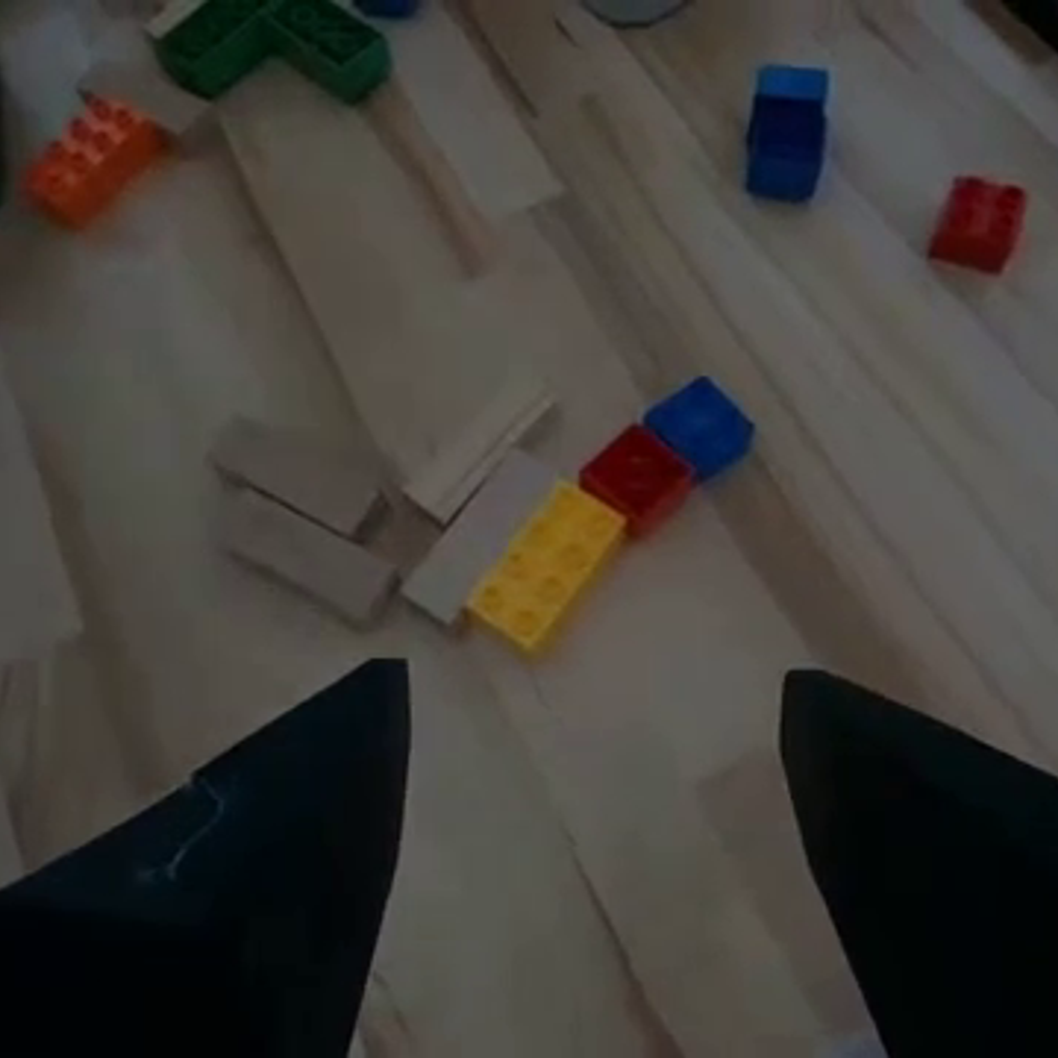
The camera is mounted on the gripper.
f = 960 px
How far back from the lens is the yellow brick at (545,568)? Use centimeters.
36.0 centimeters
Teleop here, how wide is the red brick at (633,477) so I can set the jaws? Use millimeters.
36 millimeters
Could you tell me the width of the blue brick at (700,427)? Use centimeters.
3.7 centimeters
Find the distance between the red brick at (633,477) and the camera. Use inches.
14.5 inches
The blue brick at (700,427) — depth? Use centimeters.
37.7 centimeters
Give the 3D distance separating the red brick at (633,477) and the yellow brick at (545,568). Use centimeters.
5.0 centimeters
